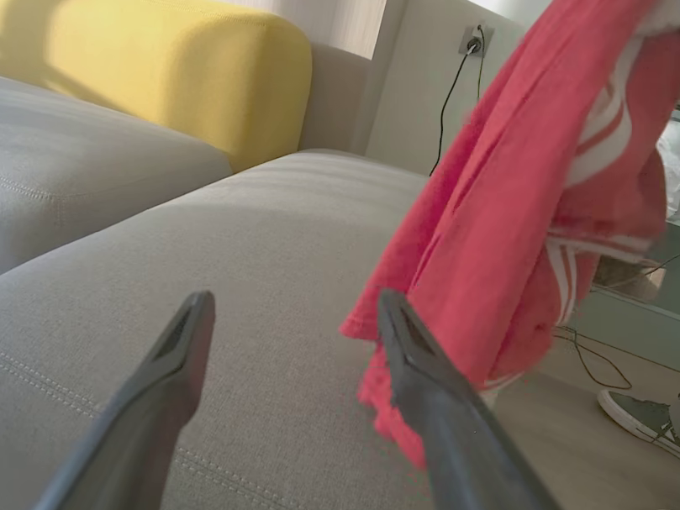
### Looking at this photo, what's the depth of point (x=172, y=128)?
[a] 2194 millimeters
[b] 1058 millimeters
[b] 1058 millimeters

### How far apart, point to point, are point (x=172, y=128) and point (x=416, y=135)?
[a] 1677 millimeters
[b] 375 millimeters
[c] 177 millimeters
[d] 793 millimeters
[d] 793 millimeters

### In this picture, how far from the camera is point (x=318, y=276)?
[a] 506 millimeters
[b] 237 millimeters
[a] 506 millimeters

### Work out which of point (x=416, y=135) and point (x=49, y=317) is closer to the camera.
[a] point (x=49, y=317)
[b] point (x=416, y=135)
[a] point (x=49, y=317)

